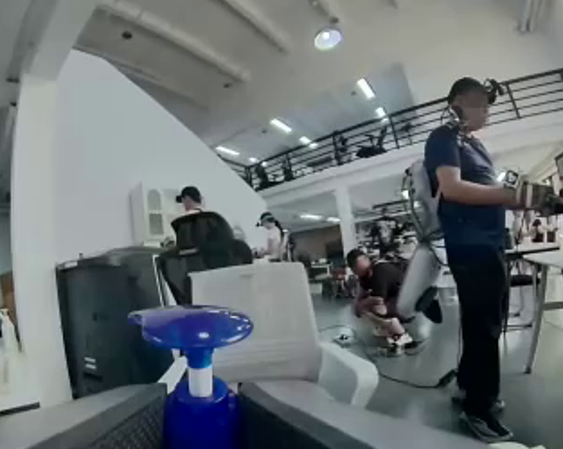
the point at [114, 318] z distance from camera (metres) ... 1.2
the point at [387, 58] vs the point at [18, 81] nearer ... point at [18, 81]
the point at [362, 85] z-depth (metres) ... 6.6
